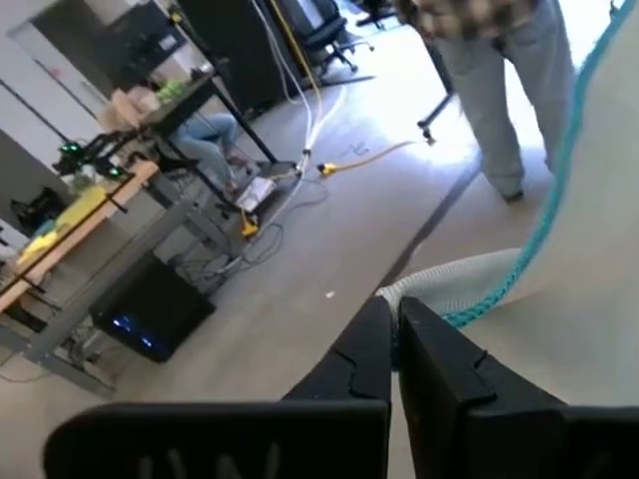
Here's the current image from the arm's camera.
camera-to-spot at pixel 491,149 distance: 1.68 m
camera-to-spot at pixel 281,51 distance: 4.72 m
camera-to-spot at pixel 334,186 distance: 3.04 m
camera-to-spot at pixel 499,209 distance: 1.91 m
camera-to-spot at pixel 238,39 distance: 4.72 m
